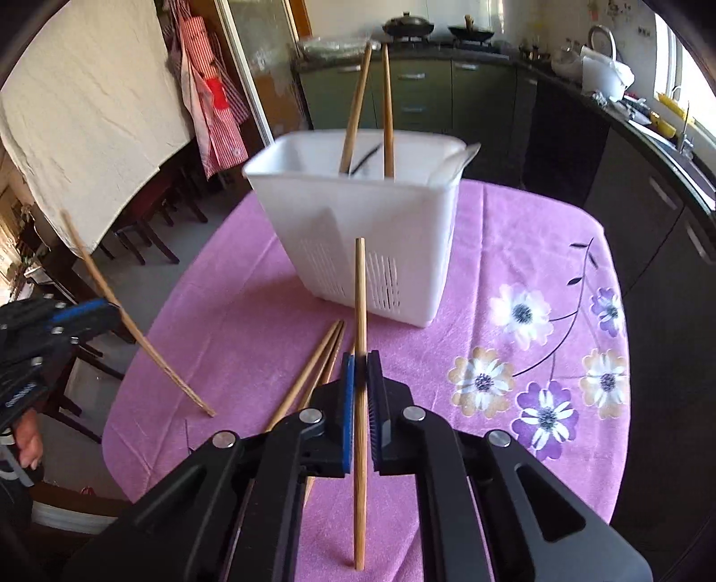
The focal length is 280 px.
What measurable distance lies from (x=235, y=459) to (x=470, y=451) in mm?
68

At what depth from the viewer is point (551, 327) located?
0.744 ft

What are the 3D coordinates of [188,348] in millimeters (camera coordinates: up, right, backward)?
(-63, -202, -286)

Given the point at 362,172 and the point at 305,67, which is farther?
the point at 305,67

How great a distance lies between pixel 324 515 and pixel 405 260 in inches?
8.29

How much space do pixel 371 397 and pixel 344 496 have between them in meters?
0.156

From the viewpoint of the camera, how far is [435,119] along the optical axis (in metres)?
1.388

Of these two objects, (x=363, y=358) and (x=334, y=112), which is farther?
(x=334, y=112)

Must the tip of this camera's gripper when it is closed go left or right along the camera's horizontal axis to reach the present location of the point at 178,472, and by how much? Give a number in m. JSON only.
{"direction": "left", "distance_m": 0.048}

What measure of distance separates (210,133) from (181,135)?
5.70 inches

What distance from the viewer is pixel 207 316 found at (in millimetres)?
308

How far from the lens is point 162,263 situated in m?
1.586

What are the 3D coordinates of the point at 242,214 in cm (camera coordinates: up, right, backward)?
(13.5, -18.8, -41.9)

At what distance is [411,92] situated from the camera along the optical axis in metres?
1.259

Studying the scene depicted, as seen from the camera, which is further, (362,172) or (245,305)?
(245,305)

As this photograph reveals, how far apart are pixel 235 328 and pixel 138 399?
0.576ft

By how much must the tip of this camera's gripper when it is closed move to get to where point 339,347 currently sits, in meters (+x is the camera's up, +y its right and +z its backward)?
(-0.012, -0.016, -0.129)

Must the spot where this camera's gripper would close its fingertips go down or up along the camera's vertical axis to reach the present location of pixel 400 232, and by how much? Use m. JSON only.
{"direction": "up", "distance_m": 0.074}

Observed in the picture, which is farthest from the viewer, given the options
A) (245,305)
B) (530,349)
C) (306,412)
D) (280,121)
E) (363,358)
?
(280,121)

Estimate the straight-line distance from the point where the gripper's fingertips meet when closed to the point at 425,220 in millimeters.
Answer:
86

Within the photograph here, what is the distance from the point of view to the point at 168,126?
2.585ft

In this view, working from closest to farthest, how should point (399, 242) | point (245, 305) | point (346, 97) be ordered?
point (399, 242) < point (245, 305) < point (346, 97)

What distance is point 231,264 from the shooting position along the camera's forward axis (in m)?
0.353

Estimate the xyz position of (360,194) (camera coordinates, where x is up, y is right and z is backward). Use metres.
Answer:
(0.056, 0.003, -0.145)

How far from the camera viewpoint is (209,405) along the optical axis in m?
0.241

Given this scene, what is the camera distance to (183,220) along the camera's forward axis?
184.3cm

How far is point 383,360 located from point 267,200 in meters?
0.166
